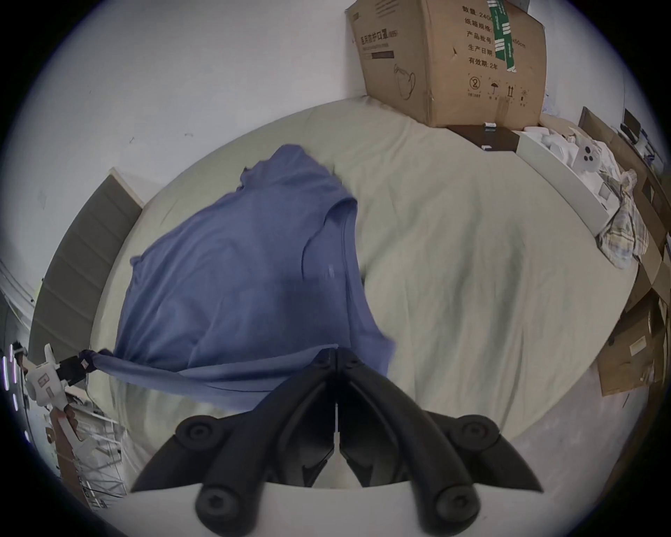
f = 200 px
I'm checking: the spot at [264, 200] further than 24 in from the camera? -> no
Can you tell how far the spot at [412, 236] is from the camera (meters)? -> Looks like 0.237 m.
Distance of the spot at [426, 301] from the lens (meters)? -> Approximately 0.192 m.
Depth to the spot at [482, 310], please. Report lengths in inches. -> Roughly 6.7 in from the viewpoint.
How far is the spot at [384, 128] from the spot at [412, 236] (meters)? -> They're about 0.387 m apart.
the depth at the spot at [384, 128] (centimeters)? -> 43.1 cm.
